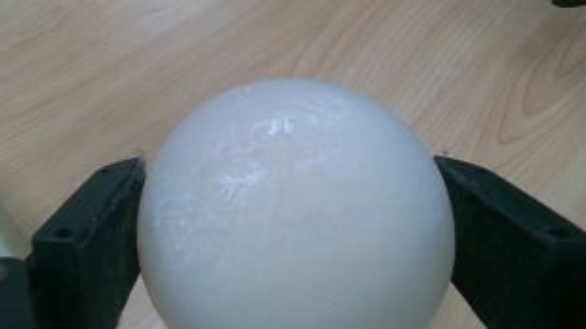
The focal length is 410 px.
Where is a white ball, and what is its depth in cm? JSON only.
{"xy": [295, 225], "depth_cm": 7.1}
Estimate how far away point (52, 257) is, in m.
0.07
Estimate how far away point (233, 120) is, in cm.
8.1
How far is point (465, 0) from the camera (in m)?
0.28
